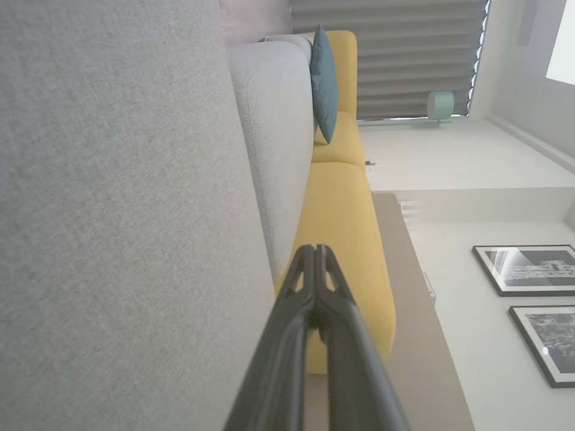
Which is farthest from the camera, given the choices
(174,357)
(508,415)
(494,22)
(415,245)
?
(494,22)

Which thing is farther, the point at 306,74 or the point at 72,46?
the point at 306,74

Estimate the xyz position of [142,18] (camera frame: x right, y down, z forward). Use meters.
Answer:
(-0.096, -0.131, 0.203)

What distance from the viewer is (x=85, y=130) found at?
0.157 meters

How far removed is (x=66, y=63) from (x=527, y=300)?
73.48 inches

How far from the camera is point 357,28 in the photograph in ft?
10.641

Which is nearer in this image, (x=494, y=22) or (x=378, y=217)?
(x=378, y=217)

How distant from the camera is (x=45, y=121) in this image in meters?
0.137

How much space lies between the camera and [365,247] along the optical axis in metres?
1.030

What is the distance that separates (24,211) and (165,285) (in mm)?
103

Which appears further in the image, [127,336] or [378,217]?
[378,217]

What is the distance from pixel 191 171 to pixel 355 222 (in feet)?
3.213

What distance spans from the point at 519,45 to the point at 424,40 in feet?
3.155

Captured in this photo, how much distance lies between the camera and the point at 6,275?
0.120m

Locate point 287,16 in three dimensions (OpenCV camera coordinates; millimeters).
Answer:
(1, -2019, 3020)

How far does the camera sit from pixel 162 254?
212 millimetres

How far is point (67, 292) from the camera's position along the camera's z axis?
5.70 inches

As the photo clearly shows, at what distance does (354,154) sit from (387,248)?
0.654 meters

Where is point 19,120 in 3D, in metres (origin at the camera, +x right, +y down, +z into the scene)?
(-0.110, -0.039, 0.127)

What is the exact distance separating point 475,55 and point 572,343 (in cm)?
330.1

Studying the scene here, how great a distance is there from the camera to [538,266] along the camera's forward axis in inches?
60.16

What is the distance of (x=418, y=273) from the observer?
4.335 ft

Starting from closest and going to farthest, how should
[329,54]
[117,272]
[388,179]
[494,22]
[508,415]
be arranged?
[117,272] → [508,415] → [329,54] → [388,179] → [494,22]
